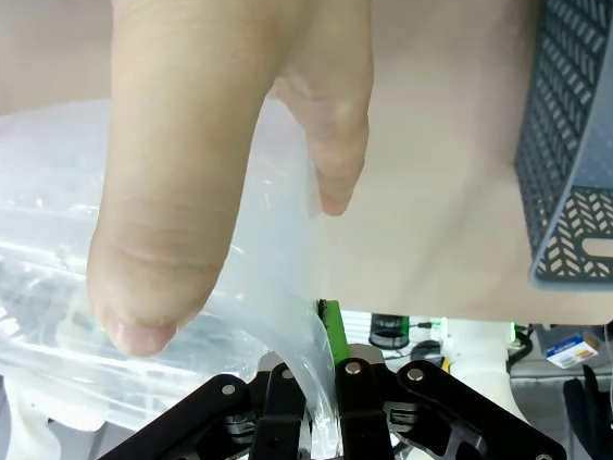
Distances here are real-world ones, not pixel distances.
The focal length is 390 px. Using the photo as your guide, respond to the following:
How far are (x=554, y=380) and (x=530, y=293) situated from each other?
2484mm

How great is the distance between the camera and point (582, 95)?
0.576ft

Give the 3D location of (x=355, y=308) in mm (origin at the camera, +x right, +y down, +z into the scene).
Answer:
(72, 114, 564)

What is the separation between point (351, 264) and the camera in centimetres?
48.9

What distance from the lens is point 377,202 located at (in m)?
0.403

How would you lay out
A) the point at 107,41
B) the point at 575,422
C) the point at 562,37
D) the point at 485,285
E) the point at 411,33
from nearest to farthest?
1. the point at 562,37
2. the point at 411,33
3. the point at 107,41
4. the point at 485,285
5. the point at 575,422

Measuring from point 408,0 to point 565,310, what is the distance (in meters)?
0.492

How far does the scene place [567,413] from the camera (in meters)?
1.921

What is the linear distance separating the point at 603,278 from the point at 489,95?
185 mm

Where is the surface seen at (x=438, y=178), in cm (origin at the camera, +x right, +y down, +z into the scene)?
(12.8, -5.0, 36.7)

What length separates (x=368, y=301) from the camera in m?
0.545

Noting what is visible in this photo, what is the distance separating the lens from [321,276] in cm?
51.8

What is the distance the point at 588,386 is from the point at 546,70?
2.681 m

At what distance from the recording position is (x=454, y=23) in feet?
0.830

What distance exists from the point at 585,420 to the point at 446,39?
2.538 m

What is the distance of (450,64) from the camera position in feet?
0.916

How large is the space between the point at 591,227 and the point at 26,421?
37.33 inches

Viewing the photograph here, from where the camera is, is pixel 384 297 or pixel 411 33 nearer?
pixel 411 33

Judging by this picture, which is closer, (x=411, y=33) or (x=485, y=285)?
(x=411, y=33)

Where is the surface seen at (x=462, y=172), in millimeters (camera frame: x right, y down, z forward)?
(149, -56, 355)

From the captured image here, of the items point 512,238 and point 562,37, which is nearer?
point 562,37

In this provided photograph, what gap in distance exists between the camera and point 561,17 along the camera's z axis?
19.2 centimetres

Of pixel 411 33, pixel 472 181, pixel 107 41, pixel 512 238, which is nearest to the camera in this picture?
pixel 411 33
